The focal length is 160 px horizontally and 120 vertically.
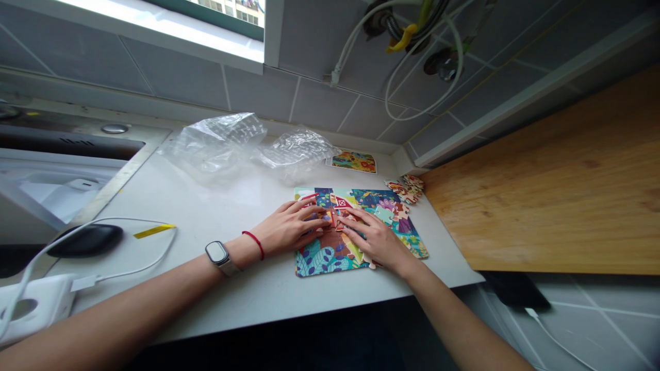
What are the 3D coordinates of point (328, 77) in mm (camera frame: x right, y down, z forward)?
(6, -291, 342)

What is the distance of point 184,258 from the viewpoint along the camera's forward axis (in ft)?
0.795

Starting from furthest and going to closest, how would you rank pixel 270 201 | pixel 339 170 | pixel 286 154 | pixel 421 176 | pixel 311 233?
1. pixel 421 176
2. pixel 339 170
3. pixel 286 154
4. pixel 270 201
5. pixel 311 233

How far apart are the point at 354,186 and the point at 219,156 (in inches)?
13.38

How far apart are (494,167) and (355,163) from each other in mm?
345

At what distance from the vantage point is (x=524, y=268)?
32.7cm

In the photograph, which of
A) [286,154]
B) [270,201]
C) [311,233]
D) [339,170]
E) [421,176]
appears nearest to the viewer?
[311,233]

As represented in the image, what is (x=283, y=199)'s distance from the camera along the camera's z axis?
35.7 centimetres

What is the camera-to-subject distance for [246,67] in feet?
1.041

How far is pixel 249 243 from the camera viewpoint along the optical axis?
244 mm

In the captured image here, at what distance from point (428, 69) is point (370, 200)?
414 millimetres

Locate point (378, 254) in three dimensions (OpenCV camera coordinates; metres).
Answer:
(0.095, 0.177, 0.289)

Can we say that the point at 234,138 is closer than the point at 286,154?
Yes

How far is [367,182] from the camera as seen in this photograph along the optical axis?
1.590 feet

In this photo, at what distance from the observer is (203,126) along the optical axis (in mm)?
302

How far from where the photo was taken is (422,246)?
0.389 metres

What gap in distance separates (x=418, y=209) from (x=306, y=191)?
1.114 ft

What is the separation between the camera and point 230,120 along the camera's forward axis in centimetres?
30.2

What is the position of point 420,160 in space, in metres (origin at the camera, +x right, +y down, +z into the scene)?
(0.303, -0.085, 0.510)

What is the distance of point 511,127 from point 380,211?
0.407 m

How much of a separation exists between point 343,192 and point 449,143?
348mm

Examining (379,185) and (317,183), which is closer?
(317,183)

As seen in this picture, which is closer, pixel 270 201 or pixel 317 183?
pixel 270 201
